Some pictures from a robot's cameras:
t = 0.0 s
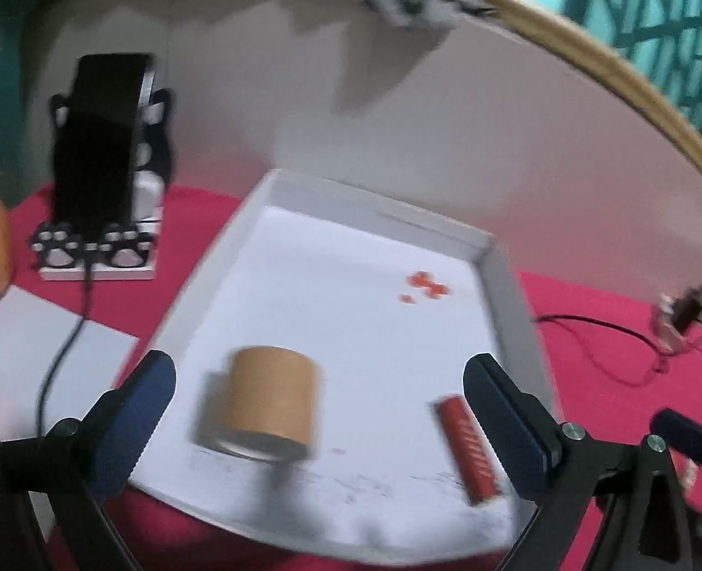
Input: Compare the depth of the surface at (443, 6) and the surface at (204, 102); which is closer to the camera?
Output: the surface at (443, 6)
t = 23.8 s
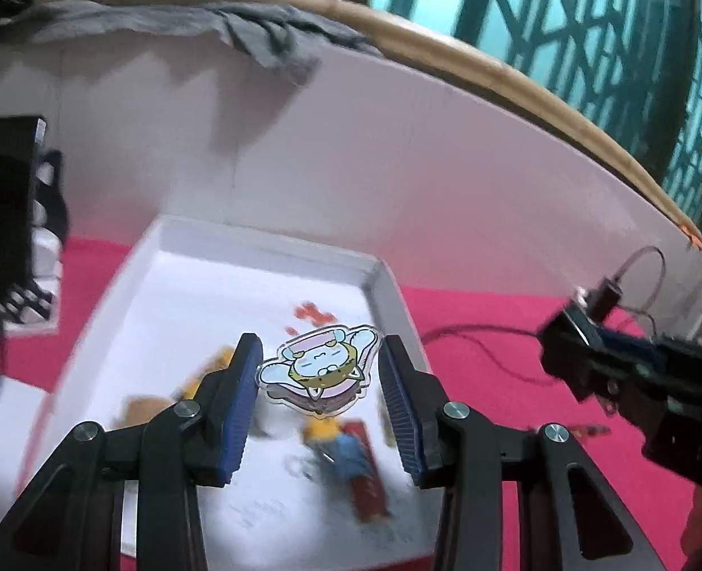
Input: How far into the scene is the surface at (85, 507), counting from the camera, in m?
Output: 0.042 meters
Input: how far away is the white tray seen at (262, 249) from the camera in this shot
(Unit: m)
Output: 0.361 meters
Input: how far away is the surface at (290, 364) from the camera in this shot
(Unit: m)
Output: 0.110 meters
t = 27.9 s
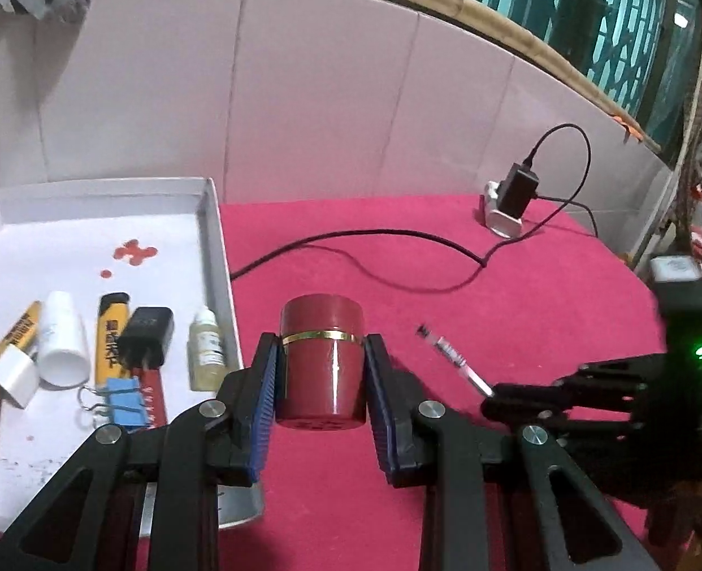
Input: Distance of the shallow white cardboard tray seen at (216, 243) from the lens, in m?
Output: 0.262 meters
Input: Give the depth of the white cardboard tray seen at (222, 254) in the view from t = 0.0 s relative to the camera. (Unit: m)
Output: 0.243 meters
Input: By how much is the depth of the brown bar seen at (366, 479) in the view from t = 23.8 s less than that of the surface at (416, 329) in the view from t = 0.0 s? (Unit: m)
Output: 0.076 meters
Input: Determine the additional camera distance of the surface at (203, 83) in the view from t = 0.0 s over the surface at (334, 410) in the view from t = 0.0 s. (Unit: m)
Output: 0.059 meters
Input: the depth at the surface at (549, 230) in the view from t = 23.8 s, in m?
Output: 0.470 meters
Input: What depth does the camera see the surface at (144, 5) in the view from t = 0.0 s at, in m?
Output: 0.204 meters
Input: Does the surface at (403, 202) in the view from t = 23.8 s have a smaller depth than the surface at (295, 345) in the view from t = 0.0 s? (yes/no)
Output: no
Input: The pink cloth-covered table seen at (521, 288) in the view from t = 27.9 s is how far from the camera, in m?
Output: 0.381 meters
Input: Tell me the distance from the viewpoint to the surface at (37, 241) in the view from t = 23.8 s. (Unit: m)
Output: 0.214 meters
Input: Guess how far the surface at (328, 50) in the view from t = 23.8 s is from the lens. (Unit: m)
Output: 0.265 meters
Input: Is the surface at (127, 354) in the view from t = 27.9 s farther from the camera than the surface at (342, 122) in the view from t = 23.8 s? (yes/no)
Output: no
